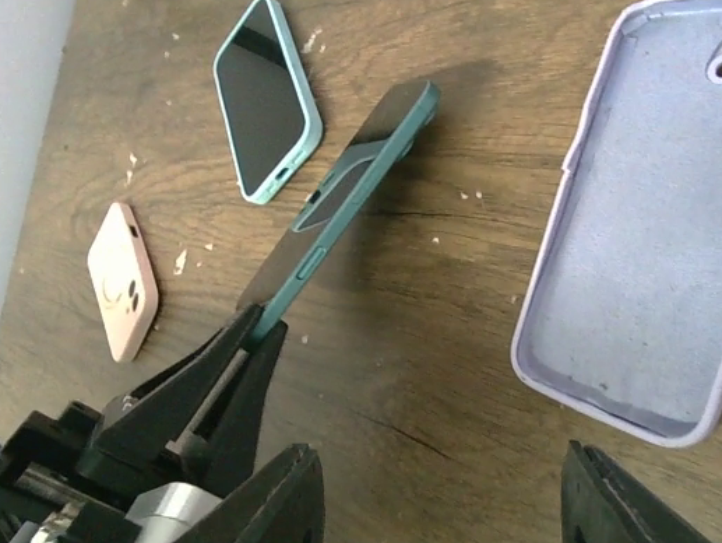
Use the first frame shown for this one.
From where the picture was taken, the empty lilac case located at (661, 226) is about 19 cm away.
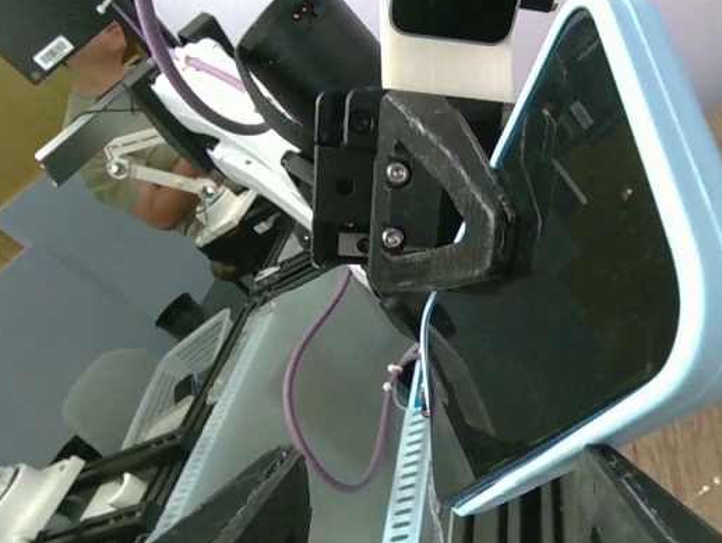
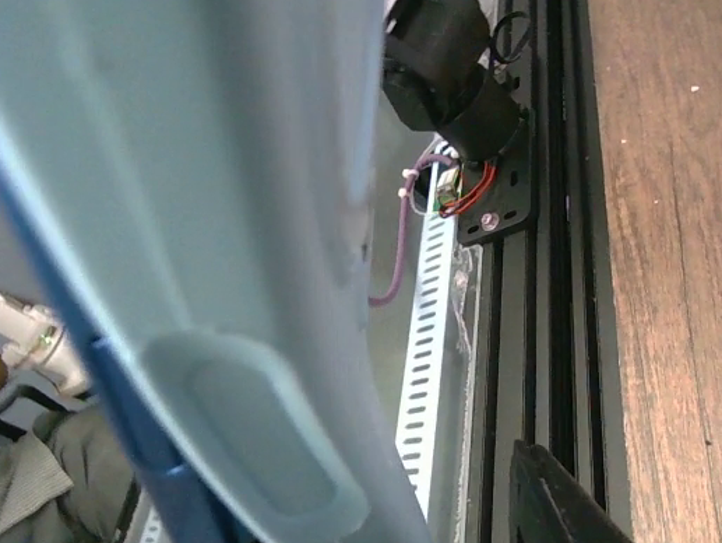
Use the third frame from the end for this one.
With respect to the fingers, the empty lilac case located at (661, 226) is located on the right.
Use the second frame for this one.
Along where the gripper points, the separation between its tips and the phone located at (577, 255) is 2 cm.
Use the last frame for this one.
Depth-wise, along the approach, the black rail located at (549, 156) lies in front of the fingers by 36 cm.
